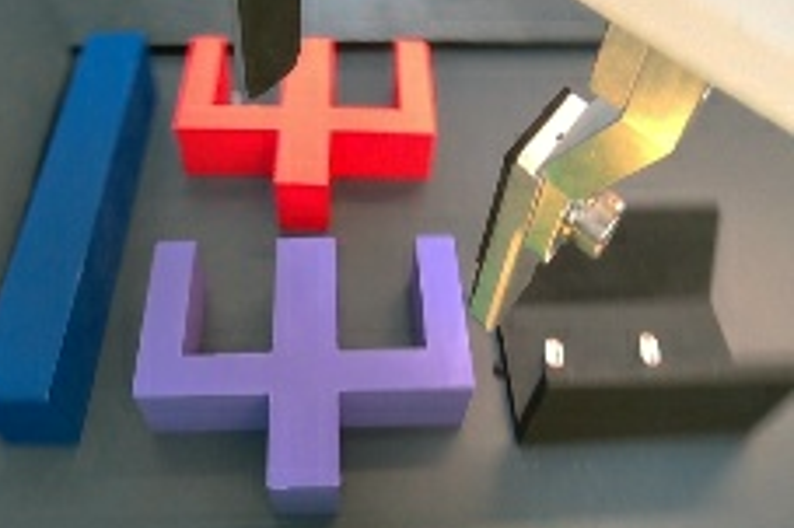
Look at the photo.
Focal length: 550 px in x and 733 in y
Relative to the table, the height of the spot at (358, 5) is 2cm.
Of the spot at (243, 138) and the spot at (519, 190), the spot at (243, 138) is lower.
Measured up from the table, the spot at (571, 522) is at 0cm.
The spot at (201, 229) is 0cm above the table.
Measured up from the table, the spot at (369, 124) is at 3cm.
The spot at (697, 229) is 3cm above the table.
